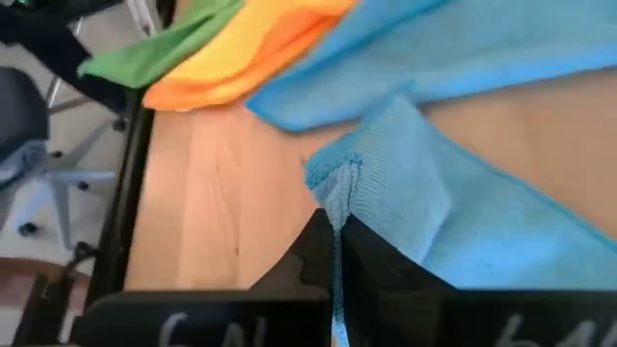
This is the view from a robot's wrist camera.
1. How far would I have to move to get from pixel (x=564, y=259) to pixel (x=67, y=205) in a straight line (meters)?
1.777
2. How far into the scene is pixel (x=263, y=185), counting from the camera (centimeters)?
23.1
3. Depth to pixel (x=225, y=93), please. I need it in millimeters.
270
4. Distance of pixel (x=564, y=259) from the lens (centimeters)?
15.6
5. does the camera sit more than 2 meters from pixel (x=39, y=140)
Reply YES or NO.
NO
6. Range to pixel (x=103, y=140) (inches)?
66.2
